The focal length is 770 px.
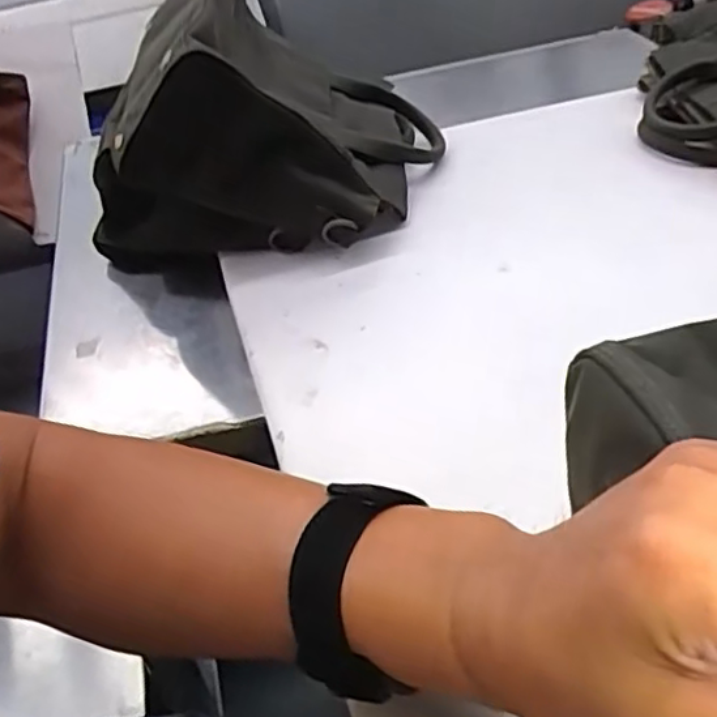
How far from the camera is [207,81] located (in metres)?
0.512

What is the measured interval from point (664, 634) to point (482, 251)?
1.348 feet

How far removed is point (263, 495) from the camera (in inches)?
12.09

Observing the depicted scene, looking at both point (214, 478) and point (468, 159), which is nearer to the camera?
point (214, 478)

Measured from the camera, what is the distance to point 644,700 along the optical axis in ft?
0.606

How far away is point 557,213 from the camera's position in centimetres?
58.5

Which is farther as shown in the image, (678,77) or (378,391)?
(678,77)

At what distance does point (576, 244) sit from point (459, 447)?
19.7 centimetres

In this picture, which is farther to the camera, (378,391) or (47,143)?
(47,143)

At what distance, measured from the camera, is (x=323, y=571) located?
0.275 m

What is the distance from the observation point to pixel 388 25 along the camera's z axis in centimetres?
117.7

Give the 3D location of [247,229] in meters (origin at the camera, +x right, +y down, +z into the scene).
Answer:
(-0.083, -0.096, 0.572)

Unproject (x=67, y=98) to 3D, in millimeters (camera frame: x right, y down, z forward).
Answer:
(-389, -347, 1016)

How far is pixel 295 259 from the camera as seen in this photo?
0.588m

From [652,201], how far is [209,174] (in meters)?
0.331

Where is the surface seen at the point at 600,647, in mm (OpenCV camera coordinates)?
(56, 67, 184)

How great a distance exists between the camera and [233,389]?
52.5 centimetres

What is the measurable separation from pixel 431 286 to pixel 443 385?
97 millimetres

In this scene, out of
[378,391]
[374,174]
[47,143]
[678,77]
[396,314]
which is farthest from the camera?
[47,143]

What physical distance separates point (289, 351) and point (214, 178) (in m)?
0.144

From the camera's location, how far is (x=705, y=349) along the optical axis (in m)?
0.310

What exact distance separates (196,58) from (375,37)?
2.407 feet

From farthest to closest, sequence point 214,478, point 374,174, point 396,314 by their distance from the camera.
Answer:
1. point 374,174
2. point 396,314
3. point 214,478
